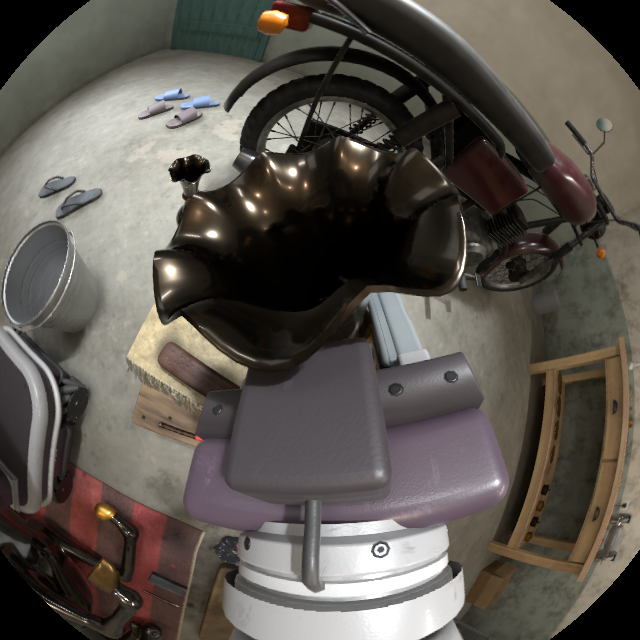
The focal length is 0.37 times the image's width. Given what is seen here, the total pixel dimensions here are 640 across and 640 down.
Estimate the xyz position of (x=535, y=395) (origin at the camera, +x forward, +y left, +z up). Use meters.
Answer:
(1.377, -1.862, -0.652)

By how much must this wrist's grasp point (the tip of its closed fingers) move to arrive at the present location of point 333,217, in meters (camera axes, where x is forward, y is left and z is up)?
(-0.049, 0.001, 0.033)

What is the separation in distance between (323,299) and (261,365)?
11.1 centimetres

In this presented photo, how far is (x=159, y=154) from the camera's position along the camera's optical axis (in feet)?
2.250

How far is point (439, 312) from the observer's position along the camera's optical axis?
3.361 feet

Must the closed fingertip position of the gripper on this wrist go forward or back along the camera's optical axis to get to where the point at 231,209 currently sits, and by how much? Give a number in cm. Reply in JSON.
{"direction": "back", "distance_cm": 6.3}

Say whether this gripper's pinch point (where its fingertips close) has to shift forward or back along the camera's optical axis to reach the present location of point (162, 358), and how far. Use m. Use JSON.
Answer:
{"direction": "forward", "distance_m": 0.147}

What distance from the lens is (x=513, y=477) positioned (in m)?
1.066

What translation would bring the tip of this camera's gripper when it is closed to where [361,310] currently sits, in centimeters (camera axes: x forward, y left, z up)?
(-5.7, -1.0, -1.3)

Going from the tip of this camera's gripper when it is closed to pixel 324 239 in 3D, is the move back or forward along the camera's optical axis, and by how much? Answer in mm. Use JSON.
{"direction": "back", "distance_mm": 40}

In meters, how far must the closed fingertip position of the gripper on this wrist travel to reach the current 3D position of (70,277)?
0.597

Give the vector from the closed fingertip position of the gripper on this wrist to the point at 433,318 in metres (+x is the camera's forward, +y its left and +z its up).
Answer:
(0.840, -0.509, -0.010)

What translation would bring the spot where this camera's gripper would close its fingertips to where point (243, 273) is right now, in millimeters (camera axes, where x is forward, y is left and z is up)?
(-62, 40, 3)

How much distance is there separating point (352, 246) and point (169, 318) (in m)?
0.088

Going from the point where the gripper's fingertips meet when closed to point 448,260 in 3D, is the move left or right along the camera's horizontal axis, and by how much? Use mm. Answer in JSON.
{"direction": "right", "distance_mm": 23}

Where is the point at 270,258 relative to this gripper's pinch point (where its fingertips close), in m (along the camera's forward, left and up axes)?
(-0.045, 0.032, 0.013)

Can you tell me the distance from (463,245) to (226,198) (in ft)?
0.326

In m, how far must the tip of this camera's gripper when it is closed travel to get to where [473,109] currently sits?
0.538

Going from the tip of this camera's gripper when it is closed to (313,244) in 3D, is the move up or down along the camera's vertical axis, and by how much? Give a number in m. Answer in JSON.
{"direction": "up", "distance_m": 0.023}

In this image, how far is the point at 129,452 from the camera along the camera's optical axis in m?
0.454
